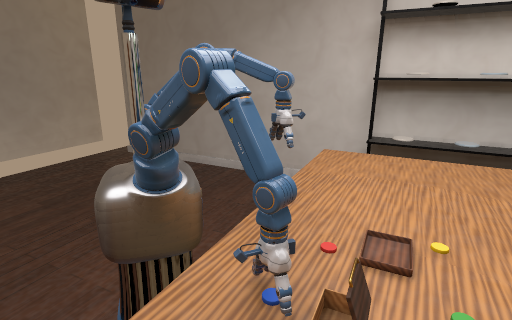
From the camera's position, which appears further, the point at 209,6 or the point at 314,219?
the point at 209,6

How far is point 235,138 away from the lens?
0.614 m

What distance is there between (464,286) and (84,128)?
6.785 m

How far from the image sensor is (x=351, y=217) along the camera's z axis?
3.566ft

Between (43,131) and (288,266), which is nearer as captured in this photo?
(288,266)

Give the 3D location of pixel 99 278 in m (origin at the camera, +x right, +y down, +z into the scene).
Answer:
(-1.108, 0.839, 2.129)

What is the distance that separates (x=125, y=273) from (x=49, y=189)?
11.299 ft

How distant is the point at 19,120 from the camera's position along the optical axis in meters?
5.069

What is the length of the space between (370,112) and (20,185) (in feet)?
14.851

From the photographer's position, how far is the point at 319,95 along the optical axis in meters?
3.864

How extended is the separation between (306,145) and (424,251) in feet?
10.709

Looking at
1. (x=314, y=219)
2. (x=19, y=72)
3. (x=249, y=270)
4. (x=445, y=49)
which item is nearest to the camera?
(x=249, y=270)

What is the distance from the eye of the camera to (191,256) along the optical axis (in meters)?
1.139

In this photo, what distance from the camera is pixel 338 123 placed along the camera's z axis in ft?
12.614

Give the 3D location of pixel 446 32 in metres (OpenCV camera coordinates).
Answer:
(1.985, -1.328, 3.134)

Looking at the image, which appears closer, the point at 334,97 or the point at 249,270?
the point at 249,270

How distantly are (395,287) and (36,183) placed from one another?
456.5 centimetres

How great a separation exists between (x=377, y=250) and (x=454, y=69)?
3.138m

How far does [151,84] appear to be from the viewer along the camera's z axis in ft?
16.529

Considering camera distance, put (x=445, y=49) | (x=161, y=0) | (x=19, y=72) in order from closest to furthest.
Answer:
(x=161, y=0) < (x=445, y=49) < (x=19, y=72)

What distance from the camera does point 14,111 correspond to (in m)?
4.987

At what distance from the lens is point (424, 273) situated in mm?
781

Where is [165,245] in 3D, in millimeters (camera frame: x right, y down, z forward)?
(-303, 286, 1008)
